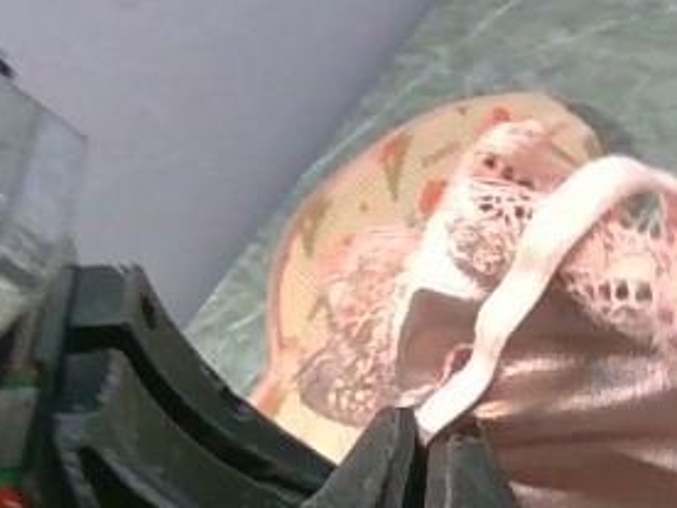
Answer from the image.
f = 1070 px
Please give distance of the point at (148, 84) from the point at (535, 121). [centimetres] Tell me briefly.
Around 24.8 centimetres, point to point.
Is the point at (57, 420) nearer than 40 centimetres to the camera or not? Reply YES or NO.
YES
Estimate the true distance between the point at (447, 472) and the point at (57, 420). [centimetres] Tell me briefly.
Roughly 10.5 centimetres in a straight line.
